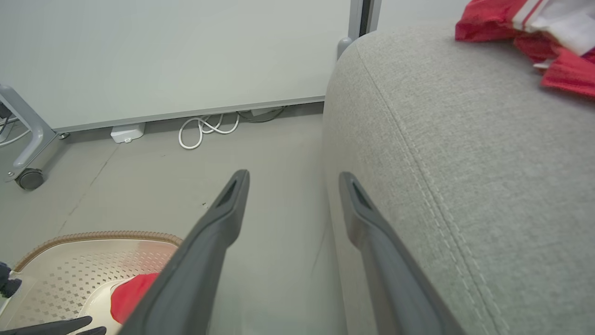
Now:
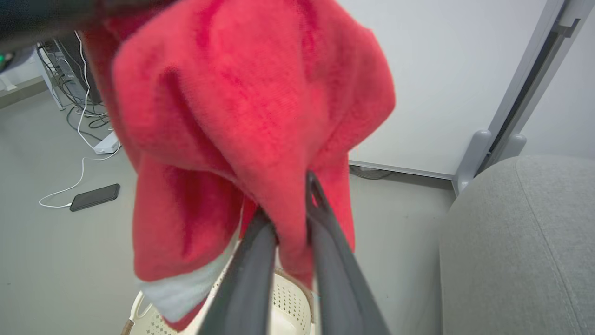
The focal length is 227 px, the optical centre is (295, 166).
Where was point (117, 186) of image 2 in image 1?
out of view
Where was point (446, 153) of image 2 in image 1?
[320, 72]
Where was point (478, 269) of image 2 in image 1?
[336, 150]
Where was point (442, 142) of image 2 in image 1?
[312, 60]
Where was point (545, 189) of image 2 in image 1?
[377, 48]
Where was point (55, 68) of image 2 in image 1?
out of view
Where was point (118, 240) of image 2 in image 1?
out of view
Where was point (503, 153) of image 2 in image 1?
hidden
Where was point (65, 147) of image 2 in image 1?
out of view
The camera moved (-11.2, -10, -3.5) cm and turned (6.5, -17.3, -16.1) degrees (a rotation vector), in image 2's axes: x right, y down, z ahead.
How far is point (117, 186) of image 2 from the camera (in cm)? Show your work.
Same point in image 1: out of view, so can't triangulate
Depth by eye: about 84.8 cm
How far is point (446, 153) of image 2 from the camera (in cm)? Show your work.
Same point in image 1: (320, 72)
Lens distortion: small
Without the rotation = (320, 72) rotated by (-6.5, 17.3, 16.1) degrees = (415, 114)
Disparity in y = 114 - 153 = -39 px
Pixels from centre = 114 - 166 = -52 px
Depth = (focal length * move down - pixels from centre * move ahead) / disparity = (227 * (-10) - (-52) * (-3.5)) / (-39) = (-2270 - 182) / (-39) = -2452 / (-39) = 62.9 cm
